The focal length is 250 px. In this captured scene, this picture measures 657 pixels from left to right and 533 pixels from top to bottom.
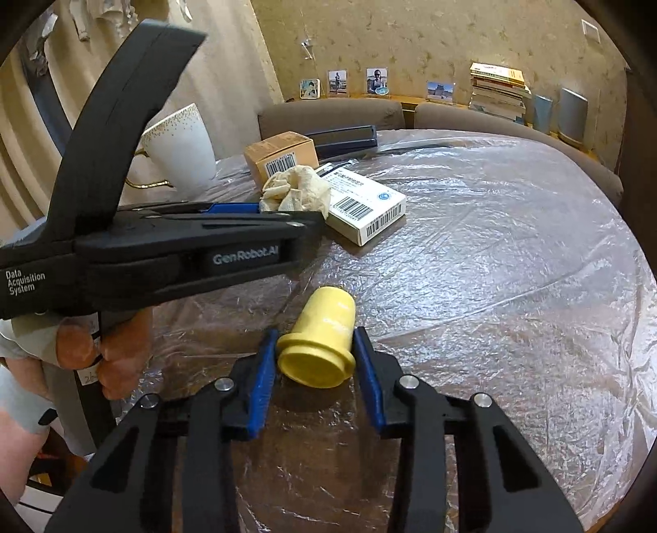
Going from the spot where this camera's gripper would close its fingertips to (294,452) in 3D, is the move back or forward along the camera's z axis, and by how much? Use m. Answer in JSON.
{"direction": "back", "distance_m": 0.031}

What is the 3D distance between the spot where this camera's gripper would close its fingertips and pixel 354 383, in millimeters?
28

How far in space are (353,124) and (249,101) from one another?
743mm

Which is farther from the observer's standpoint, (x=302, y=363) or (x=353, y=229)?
(x=353, y=229)

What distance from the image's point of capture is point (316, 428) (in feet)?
0.341

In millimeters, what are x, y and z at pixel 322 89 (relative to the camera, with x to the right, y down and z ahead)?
(34, -1093, 1189)

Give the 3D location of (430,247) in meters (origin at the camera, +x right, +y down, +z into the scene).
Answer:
(0.075, -0.019, 0.155)

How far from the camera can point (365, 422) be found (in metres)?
0.101

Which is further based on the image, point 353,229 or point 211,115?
point 211,115

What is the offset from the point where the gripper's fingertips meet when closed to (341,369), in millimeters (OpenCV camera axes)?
(9, 2, -32)

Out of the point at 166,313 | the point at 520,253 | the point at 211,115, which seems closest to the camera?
the point at 520,253

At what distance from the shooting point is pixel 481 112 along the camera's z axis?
0.712 m

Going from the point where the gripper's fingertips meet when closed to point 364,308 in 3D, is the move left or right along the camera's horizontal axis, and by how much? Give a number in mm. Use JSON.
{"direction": "right", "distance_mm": 25}

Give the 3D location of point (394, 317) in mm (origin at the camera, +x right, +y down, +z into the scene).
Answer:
(42, 23, 132)

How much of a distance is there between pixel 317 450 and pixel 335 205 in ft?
0.510

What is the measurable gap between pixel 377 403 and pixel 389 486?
0.180 ft

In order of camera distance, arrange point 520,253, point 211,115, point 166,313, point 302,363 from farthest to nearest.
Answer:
1. point 211,115
2. point 166,313
3. point 520,253
4. point 302,363

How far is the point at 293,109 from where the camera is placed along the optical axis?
1174 mm

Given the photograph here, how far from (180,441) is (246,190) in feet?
0.812

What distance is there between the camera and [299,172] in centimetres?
16.2

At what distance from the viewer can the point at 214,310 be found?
6.48 inches

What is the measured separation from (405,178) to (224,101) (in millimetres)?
1423

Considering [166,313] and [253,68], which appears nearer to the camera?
[166,313]

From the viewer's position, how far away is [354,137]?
25.4 cm

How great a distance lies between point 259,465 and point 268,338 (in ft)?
0.219

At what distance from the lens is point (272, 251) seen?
8.8 centimetres

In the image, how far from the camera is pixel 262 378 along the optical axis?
83 mm
